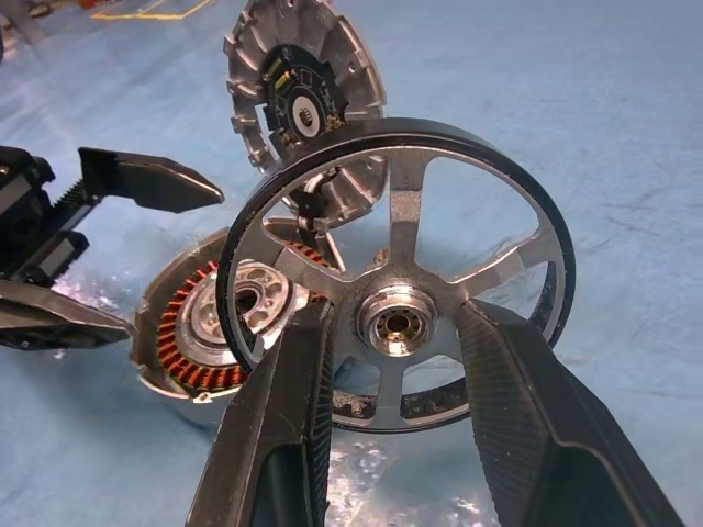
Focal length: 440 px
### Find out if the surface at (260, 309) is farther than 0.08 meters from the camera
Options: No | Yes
Yes

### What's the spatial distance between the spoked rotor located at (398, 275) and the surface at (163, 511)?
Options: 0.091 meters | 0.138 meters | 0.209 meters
0.138 meters

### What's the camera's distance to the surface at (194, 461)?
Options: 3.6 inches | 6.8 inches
6.8 inches

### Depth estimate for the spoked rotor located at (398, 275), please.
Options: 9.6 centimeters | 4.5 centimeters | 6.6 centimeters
9.6 centimeters

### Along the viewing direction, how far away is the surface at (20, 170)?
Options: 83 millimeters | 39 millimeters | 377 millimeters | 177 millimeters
177 millimeters

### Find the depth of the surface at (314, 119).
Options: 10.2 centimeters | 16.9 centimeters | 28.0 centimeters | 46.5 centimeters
16.9 centimeters

